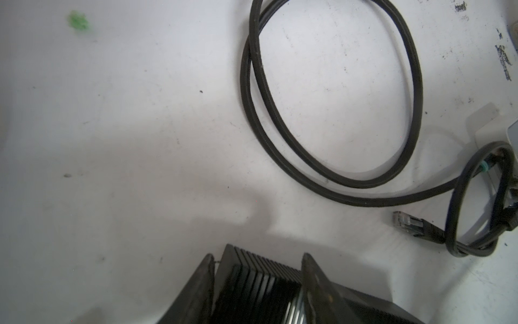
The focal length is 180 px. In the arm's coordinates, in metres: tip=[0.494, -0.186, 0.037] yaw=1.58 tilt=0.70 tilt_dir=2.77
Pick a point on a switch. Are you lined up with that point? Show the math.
Switch: at (260, 280)
Spot straight below the gripper: (256, 263)
Error right in the image ~ 0.001 m
Error up in the image ~ -0.006 m
Image right, in the arm's axes = (cos(yaw), sin(yaw)) = (cos(1.58), sin(1.58)) = (-0.009, 1.000)
Image up, in the arm's axes = (-sin(yaw), cos(yaw)) = (-1.000, -0.009)
Move = error right * image right + error up * image up = 0.001 * (-0.009, 1.000) + (-0.006) * (-1.000, -0.009) = (0.006, 0.001) m
Goal = tip + move = (0.494, -0.186) + (0.006, 0.001) = (0.500, -0.185) m
Length of the move = sqrt(0.006**2 + 0.001**2) = 0.006 m
Lined up (within 0.02 m)? 0.006 < 0.02, so yes
